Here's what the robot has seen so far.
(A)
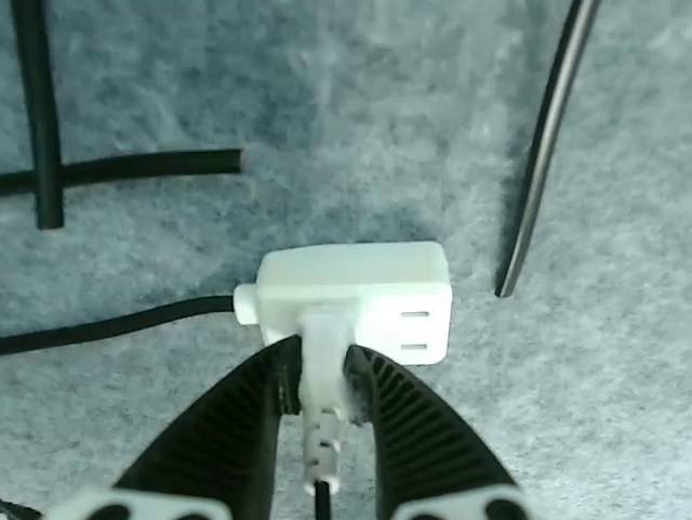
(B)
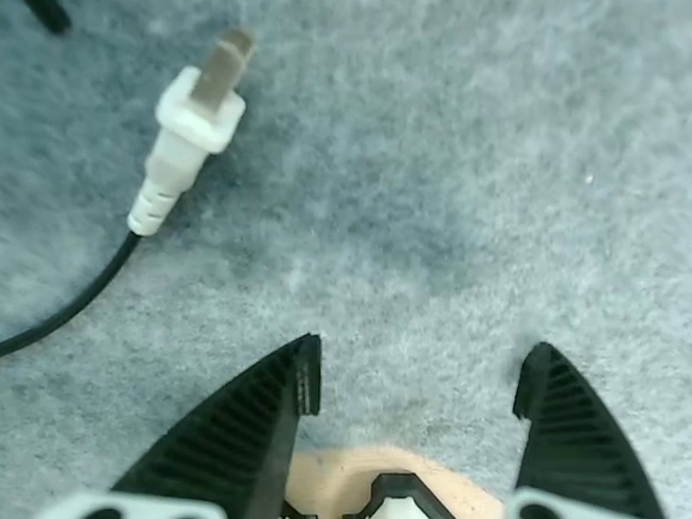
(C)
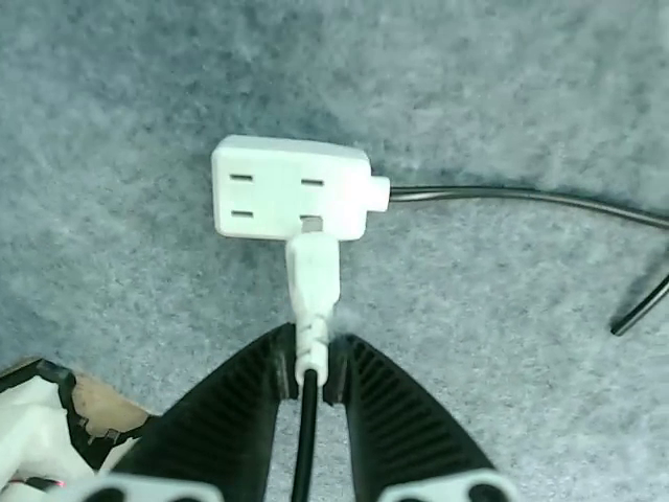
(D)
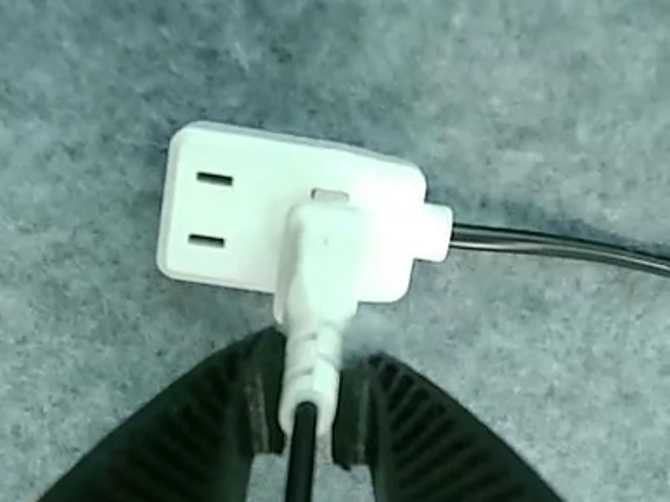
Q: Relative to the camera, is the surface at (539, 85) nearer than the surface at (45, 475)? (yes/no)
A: Yes
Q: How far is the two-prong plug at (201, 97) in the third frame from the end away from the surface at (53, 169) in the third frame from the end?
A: Roughly 0.053 metres in a straight line.
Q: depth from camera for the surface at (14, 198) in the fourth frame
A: 0.124 metres or so.
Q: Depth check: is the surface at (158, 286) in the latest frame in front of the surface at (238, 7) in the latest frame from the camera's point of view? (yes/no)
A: No
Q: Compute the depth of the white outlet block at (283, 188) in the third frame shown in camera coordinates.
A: Maybe 0.145 metres.
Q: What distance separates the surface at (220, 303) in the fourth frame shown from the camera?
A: About 0.134 metres.
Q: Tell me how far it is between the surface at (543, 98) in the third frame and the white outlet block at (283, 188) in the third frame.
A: roughly 0.087 metres
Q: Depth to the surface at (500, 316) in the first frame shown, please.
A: Approximately 0.160 metres.
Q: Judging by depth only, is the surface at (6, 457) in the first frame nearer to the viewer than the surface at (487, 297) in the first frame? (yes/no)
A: No
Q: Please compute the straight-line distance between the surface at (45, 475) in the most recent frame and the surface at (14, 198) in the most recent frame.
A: ~0.059 metres
